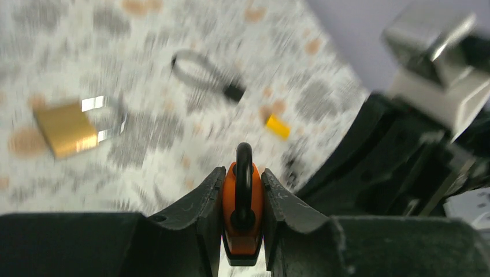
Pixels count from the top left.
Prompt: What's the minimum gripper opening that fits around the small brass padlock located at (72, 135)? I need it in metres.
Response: Around 0.064 metres, I'd say.

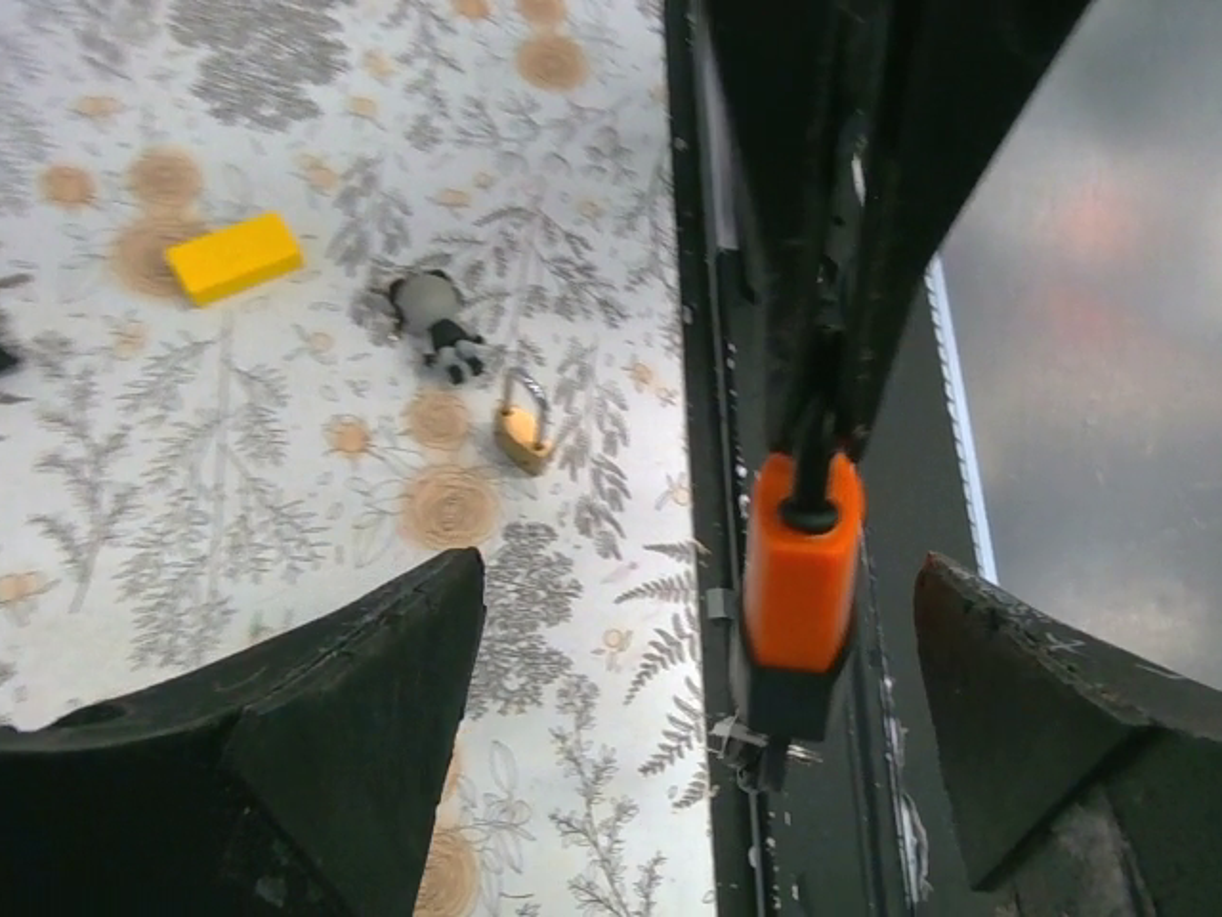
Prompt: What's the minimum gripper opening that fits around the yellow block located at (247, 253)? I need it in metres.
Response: Around 0.027 metres, I'd say.

